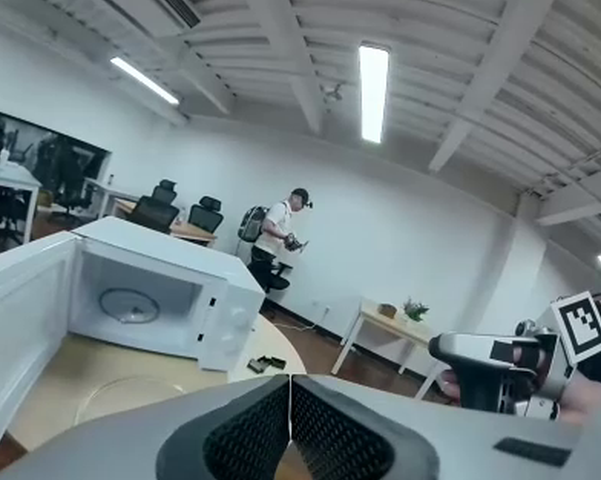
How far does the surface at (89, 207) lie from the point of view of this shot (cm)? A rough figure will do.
about 319 centimeters
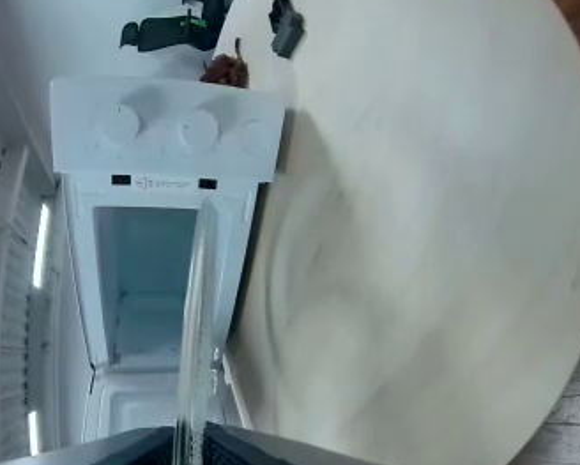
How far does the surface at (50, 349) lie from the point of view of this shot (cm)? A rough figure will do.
about 256 centimeters
